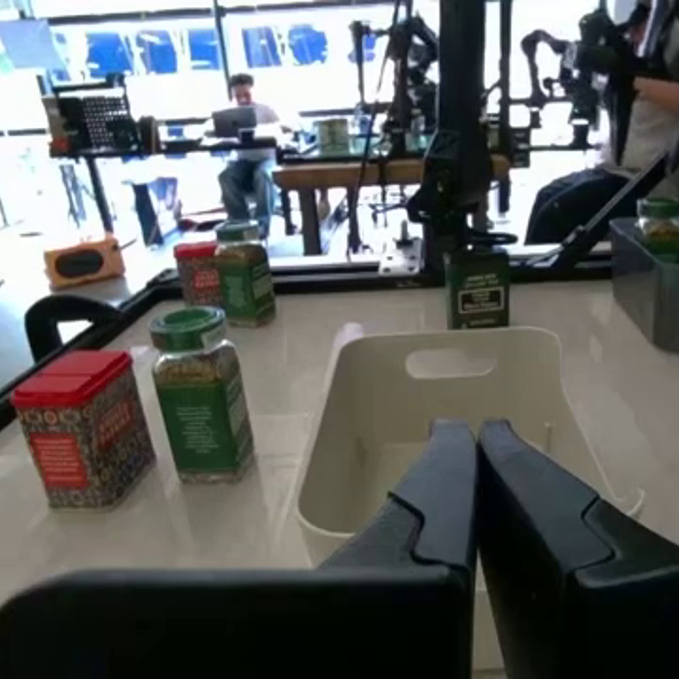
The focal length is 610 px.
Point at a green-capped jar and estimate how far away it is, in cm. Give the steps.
Position in the image: (202, 387)
Opposite edges: (183, 306), (218, 480)
Size in pixels = √((218 - 183)² + (480 - 306)²) = 177 px
Real size ≈ 11.9 cm
Depth = focal length · real size / size in pixels = 610 · 11.9 / 177 = 41.0 cm
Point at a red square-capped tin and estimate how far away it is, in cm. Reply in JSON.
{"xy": [83, 427], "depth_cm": 36.6}
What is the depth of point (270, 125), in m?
2.982
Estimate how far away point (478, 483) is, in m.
0.080
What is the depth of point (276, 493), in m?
0.408
